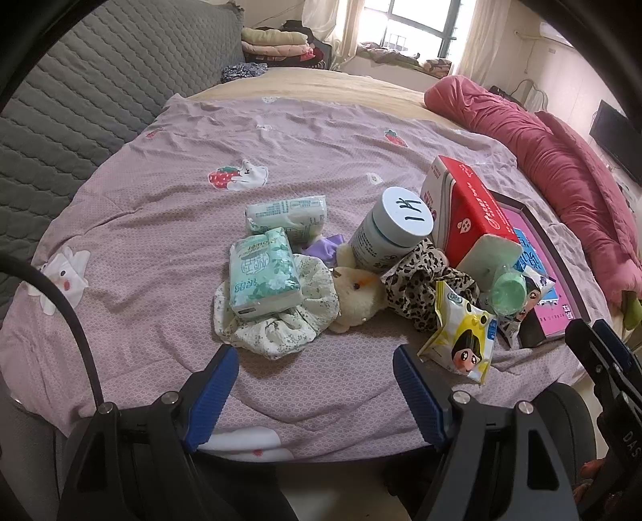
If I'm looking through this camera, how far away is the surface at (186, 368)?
It's 6.6 inches away.
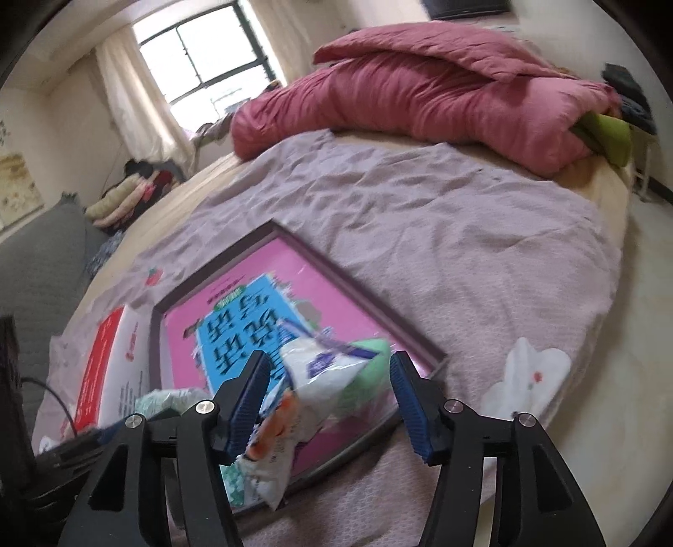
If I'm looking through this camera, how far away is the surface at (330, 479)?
It's 5.2 inches away.
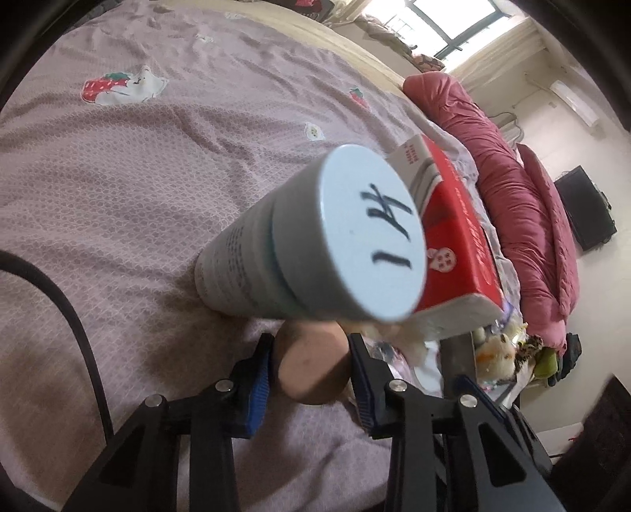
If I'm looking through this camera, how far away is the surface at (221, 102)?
It's 6.7 inches away.
